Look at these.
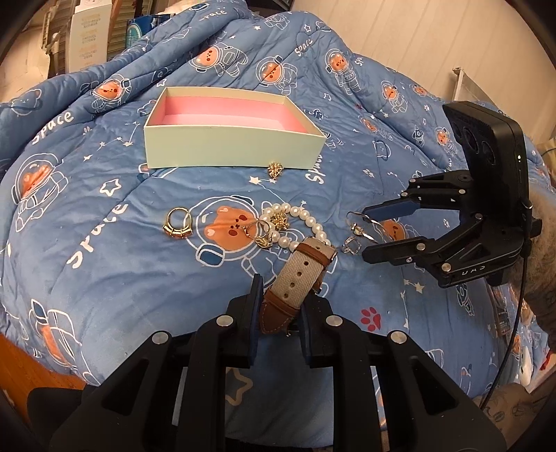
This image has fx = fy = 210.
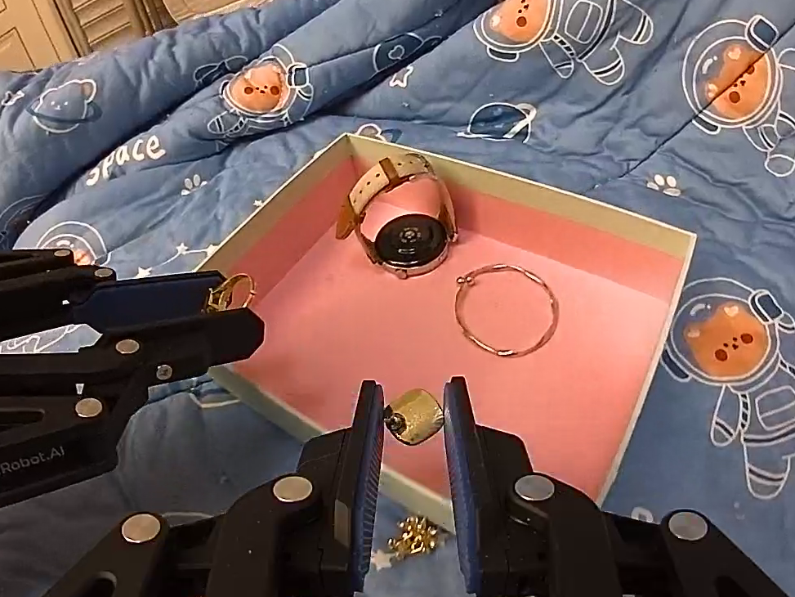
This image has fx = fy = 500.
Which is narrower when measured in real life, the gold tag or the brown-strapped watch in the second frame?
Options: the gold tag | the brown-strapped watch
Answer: the gold tag
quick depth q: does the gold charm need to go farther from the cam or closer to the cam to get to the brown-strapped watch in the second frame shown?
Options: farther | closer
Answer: farther
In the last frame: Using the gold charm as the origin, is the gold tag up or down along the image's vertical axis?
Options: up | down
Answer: up
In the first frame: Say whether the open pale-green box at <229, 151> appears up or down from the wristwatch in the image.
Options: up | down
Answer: up
